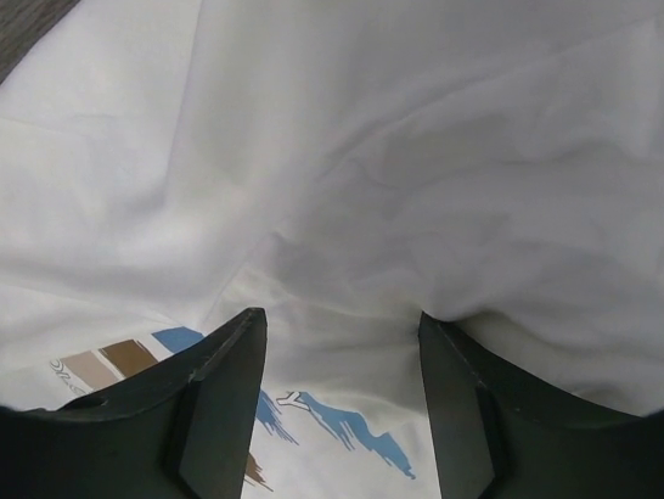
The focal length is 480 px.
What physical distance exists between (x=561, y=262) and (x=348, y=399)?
3.61 inches

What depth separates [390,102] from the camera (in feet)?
0.422

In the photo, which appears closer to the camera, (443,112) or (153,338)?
(443,112)

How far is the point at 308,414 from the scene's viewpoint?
0.646ft

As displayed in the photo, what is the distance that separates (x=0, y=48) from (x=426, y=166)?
0.563ft

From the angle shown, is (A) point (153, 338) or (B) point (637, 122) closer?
(B) point (637, 122)

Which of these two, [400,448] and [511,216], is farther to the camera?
[400,448]

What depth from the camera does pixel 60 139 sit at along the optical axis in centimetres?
20.6

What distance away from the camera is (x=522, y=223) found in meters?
0.124

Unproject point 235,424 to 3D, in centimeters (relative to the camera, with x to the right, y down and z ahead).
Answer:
(-2.3, 4.2, 11.3)

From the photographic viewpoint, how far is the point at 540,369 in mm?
135

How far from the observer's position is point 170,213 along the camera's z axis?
0.194m

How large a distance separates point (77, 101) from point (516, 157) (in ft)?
0.541

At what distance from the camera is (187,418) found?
0.081 meters

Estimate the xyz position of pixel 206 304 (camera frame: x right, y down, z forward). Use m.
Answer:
(-0.053, 0.024, 0.204)

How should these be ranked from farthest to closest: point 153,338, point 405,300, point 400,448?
point 153,338 → point 400,448 → point 405,300

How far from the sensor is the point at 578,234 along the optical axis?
0.119 m

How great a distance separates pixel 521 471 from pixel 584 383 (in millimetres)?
82

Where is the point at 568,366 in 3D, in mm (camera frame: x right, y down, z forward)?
(67, 33, 131)

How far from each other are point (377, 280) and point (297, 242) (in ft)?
0.101

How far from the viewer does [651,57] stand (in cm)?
9.9

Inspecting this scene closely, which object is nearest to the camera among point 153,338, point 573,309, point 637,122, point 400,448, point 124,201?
point 637,122

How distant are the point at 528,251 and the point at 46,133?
197mm
